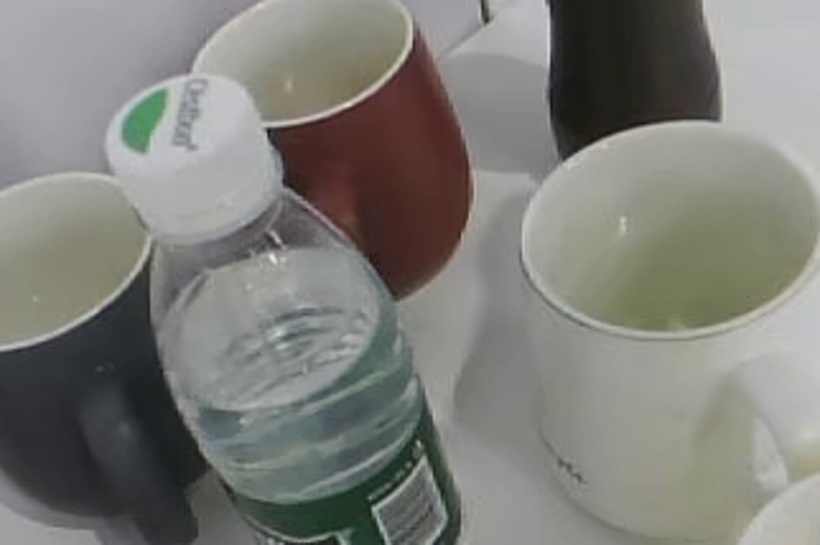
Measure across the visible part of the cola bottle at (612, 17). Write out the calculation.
Real span ≈ 5.2 cm
Edges: (552, 21), (704, 12)
Apparent span = √((704 - 552)² + (21 - 12)²) = 152 px
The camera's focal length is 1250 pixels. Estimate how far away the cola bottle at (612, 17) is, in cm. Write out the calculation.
Depth = focal length · real span / apparent span = 1250 · 5.2 / 152 = 42.8 cm
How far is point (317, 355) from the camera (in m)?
0.28
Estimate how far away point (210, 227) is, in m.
0.26
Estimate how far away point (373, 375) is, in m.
0.29
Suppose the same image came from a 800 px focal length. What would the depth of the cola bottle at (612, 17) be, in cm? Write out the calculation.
Depth = focal length · real span / apparent span = 800 · 5.2 / 152 = 27.4 cm
